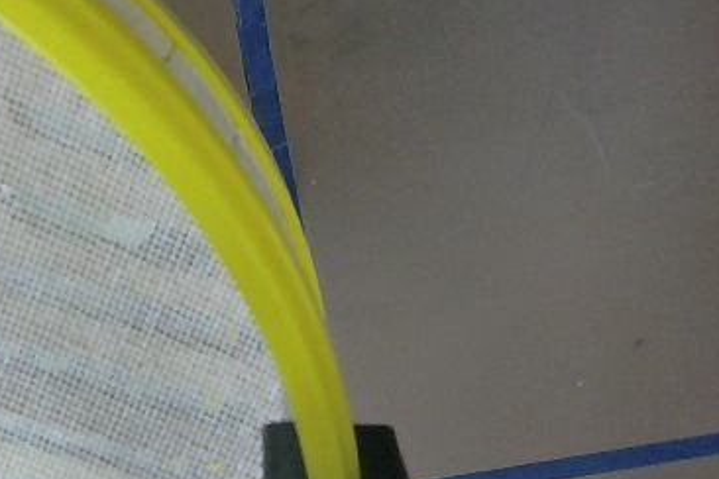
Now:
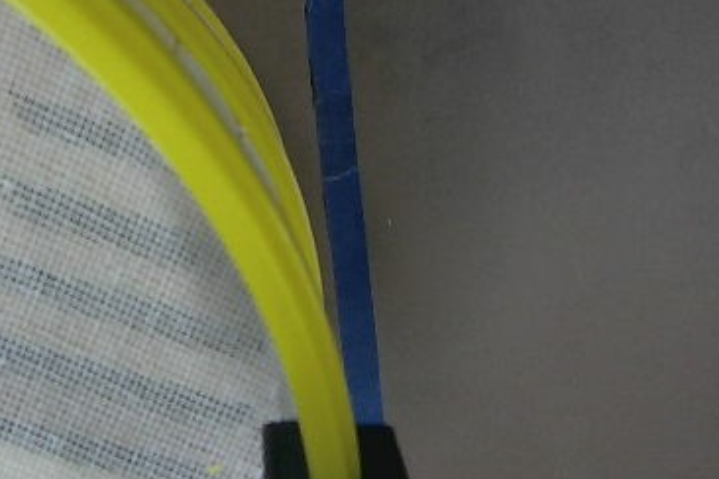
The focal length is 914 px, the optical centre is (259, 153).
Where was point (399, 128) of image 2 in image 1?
[316, 112]
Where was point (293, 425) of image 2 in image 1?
moved
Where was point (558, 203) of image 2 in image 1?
[445, 163]
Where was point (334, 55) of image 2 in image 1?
[262, 60]
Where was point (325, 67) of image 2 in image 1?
[255, 69]
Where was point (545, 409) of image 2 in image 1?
[447, 320]
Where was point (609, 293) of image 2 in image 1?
[492, 230]
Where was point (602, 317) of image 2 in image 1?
[487, 248]
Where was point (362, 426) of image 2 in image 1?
on the gripper
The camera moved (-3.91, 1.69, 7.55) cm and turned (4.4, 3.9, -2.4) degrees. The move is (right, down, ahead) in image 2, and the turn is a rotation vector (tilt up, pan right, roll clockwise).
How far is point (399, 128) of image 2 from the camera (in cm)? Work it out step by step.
Match in image 1: (316, 112)
Lens distortion: small
With the camera's turn undone = (316, 112) rotated by (-4.4, -3.9, 2.4) degrees = (254, 183)
Parallax in x = 254 − 399 = -145 px
Pixels from centre = 254 − 259 = -5 px
Depth = (focal length × move right − pixels from centre × move ahead) / parallax = (914 × (-3.91) − (-5) × 7.55) / (-145) = (-3573.74 − (-37.75)) / (-145) = -3535.99 / (-145) = 24.4 cm
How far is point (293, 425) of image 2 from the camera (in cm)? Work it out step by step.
Match in image 1: it moved, so can't triangulate
Depth ≈ 15.3 cm
